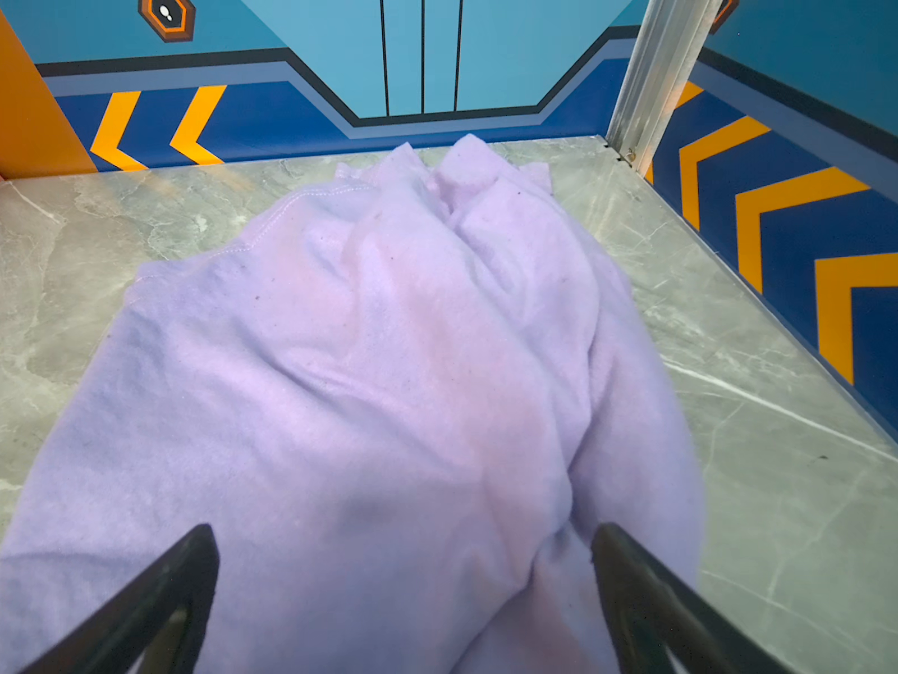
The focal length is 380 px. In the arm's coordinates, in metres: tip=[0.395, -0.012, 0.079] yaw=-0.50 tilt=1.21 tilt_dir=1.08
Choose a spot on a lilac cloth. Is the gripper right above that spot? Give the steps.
Lilac cloth: pixel (385, 387)
Going straight down, the gripper lands at: (406, 586)
Error right in the image ≈ -0.009 m
Error up in the image ≈ 0.076 m
Image right, in the arm's axes = (cos(yaw), sin(yaw)) = (cos(-0.50), sin(-0.50)) = (0.878, -0.479)
Image up, in the arm's axes = (-sin(yaw), cos(yaw)) = (0.479, 0.878)
Move = error right · image right + error up · image up = -0.009 · (0.878, -0.479) + 0.076 · (0.479, 0.878) = (0.029, 0.071) m
Target = tip + move = (0.395, -0.012) + (0.029, 0.071) = (0.424, 0.059) m
Length of the move = √(0.029² + 0.071²) = 0.077 m
Lined up (within 0.02 m)? 0.077 ≥ 0.02, so no
